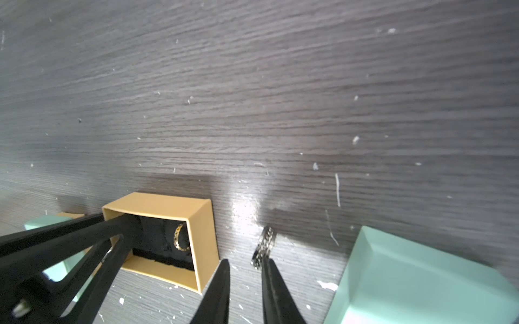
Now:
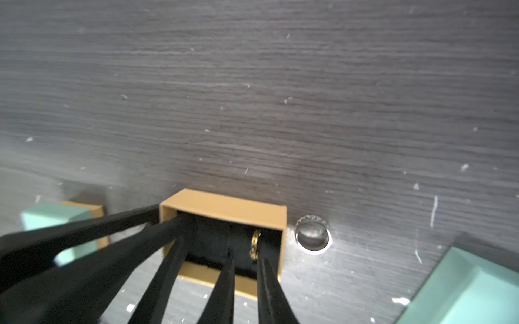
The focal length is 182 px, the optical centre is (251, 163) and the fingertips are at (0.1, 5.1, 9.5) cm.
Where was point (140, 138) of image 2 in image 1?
[97, 152]
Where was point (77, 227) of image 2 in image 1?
[35, 232]
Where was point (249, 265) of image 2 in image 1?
[184, 257]
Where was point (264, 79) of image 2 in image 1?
[169, 84]
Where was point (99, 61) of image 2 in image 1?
[58, 93]
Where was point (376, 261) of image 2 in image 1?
[298, 247]
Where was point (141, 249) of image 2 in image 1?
[68, 245]
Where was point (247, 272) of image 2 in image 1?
[183, 264]
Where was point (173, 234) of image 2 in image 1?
[108, 232]
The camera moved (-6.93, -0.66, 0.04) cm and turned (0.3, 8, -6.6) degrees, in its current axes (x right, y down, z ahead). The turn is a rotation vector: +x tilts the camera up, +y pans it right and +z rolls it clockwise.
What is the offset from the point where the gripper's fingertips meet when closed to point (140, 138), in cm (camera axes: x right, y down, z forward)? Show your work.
Match in image 1: (97, 152)
Lens distortion: small
Without the rotation = (97, 152) rotated by (-0.3, -8, 6.6) degrees = (50, 130)
Shift in x = 50 - 140 = -90 px
Pixels from centre = 50 - 251 = -201 px
Depth = (focal length · move right - pixels from centre · move ahead) / shift = (182 · (-6.93) - (-201) · 0.04) / (-90) = (-1261.26 - (-8.04)) / (-90) = -1253.22 / (-90) = 13.9 cm
Right of the camera = (x - centre x) · depth / focal length = (140 - 251) · 13.9 / 182 = -8.5 cm
Down from the camera = (y - centre y) · depth / focal length = (138 - 163) · 13.9 / 182 = -1.9 cm
Offset = (right, down, depth) - fingertips = (-8.5, -1.9, 13.9) - (0.1, 5.1, 9.5) = (-8.6, -7.0, 4.4) cm
Would closing now pinch that exact spot? no
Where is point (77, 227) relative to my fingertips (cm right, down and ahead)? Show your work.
Match in image 1: (35, 232)
Lens distortion: small
Without the rotation = (35, 232) rotated by (-0.3, -8, 6.6) degrees = (-48, 216)
Shift in x = -48 - 77 = -125 px
Pixels from centre = -48 - 251 = -299 px
Depth = (focal length · move right - pixels from centre · move ahead) / shift = (182 · (-6.93) - (-299) · 0.04) / (-125) = (-1261.26 - (-11.96)) / (-125) = -1249.3 / (-125) = 10.0 cm
Right of the camera ≈ -9.6 cm
Down from the camera ≈ 3.3 cm
Offset = (right, down, depth) - fingertips = (-9.6, 3.3, 10.0) - (0.1, 5.1, 9.5) = (-9.7, -1.8, 0.5) cm
Would closing now pinch that exact spot? no
